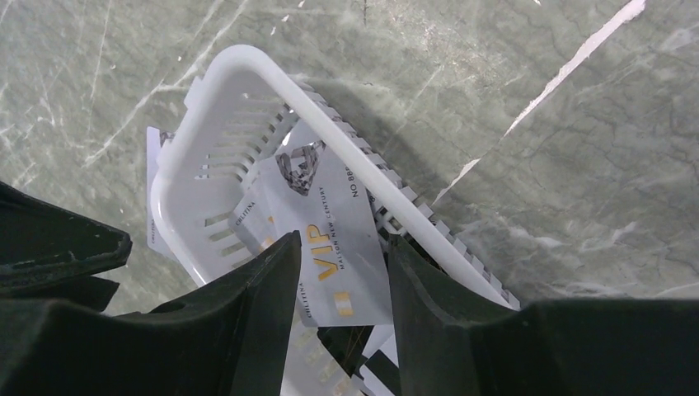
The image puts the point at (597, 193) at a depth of 0.127 metres.
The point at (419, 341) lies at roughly 0.069 metres from the camera.
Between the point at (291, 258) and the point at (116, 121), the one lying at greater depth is the point at (116, 121).
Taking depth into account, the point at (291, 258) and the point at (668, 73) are 0.136 metres apart.
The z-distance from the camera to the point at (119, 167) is 0.248 metres.
